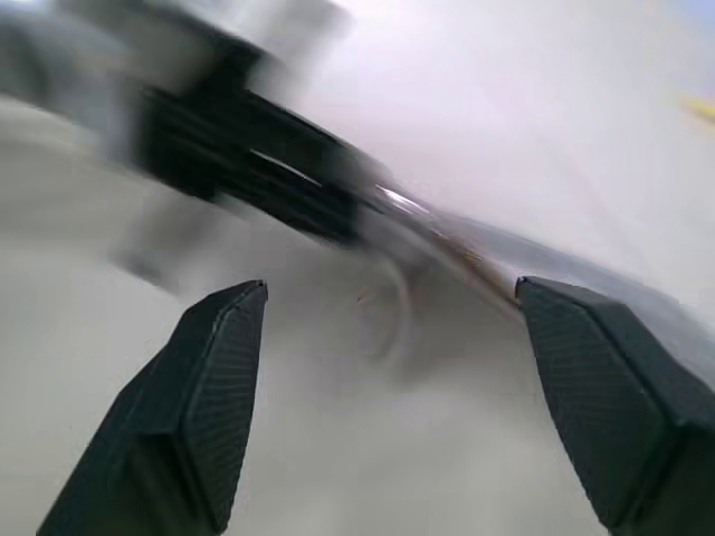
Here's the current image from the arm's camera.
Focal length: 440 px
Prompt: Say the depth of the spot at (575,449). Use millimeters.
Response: 76 millimeters.

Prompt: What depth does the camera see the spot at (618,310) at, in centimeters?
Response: 7.5 centimeters.

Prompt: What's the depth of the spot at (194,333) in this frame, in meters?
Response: 0.072 meters.

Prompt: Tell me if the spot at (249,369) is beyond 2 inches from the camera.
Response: Yes.

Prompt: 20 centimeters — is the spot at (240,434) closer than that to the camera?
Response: Yes.

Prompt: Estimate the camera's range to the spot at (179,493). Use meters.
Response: 0.062 meters.

